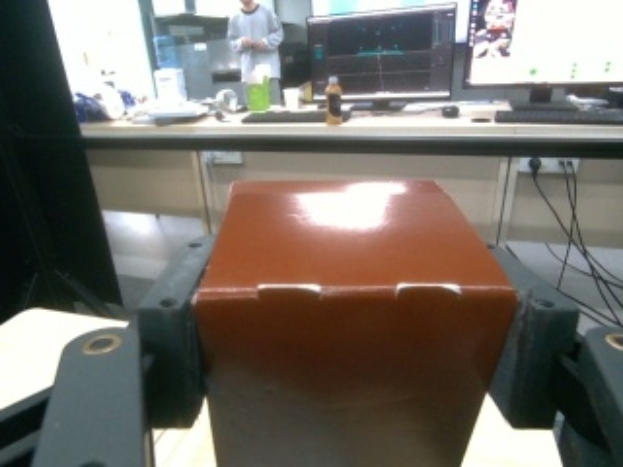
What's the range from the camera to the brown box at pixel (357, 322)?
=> Roughly 0.071 meters from the viewpoint.
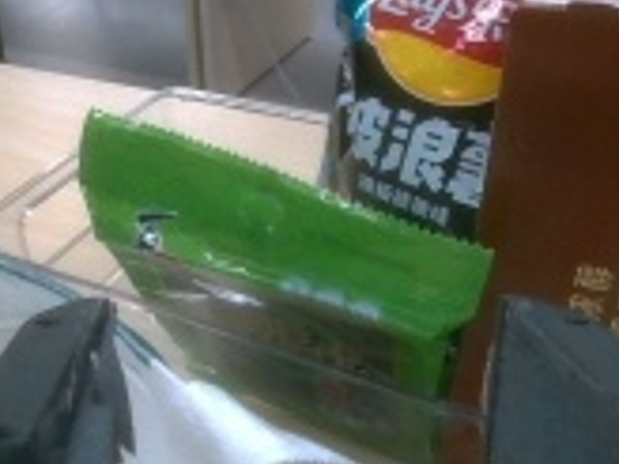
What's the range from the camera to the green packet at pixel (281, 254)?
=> Roughly 0.215 meters from the viewpoint.
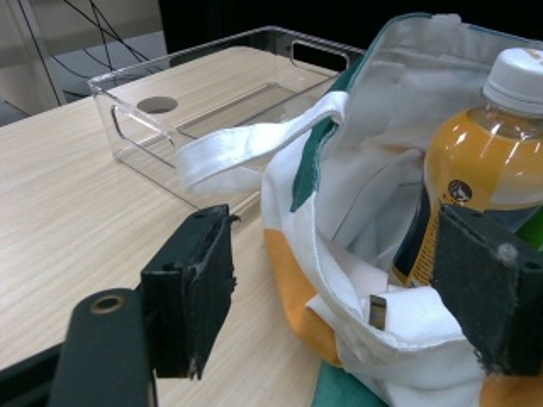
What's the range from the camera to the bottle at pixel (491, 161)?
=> Roughly 0.150 meters from the viewpoint.
